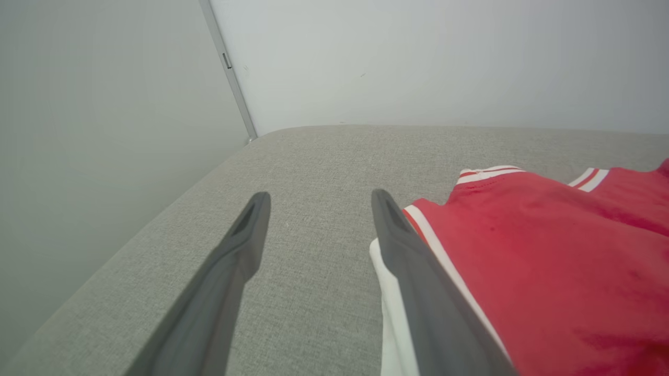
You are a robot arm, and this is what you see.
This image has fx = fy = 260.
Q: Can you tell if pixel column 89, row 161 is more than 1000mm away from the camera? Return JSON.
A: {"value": false}
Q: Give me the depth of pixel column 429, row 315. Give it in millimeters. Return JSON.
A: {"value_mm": 61}
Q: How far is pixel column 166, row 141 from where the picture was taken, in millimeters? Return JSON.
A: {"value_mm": 518}
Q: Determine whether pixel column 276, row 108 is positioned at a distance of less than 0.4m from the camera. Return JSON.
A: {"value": false}
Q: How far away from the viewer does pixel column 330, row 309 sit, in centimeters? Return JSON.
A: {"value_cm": 17.8}
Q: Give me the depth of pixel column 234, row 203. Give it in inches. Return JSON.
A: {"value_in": 11.8}
